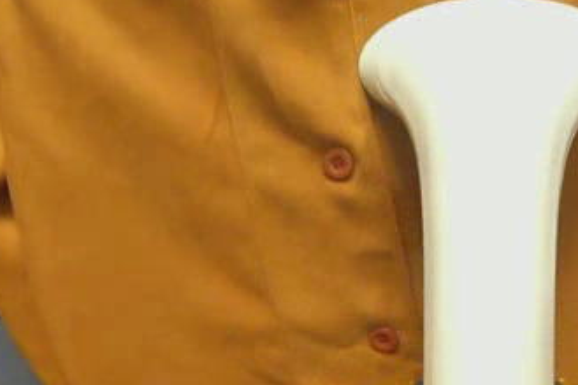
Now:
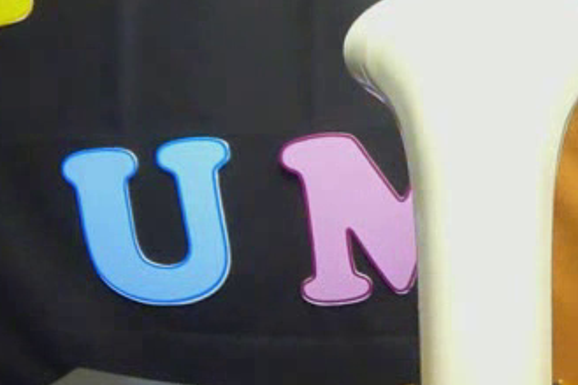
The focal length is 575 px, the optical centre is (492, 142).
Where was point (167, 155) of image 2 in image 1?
out of view
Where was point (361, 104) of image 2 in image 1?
hidden
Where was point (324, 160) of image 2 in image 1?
hidden
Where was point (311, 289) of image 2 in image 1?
hidden
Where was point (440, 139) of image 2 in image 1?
moved
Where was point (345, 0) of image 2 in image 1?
out of view
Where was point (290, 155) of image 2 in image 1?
hidden
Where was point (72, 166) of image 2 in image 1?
out of view
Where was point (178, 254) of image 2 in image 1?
out of view
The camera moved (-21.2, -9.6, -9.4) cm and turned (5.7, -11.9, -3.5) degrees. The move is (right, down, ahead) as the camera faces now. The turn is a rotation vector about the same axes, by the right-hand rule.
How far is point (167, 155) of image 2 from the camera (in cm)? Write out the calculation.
Same point in image 1: out of view, so can't triangulate
Depth by eye ≈ 80.9 cm
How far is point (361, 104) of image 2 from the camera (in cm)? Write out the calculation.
Same point in image 1: hidden, so can't triangulate
Depth by eye ≈ 86.7 cm
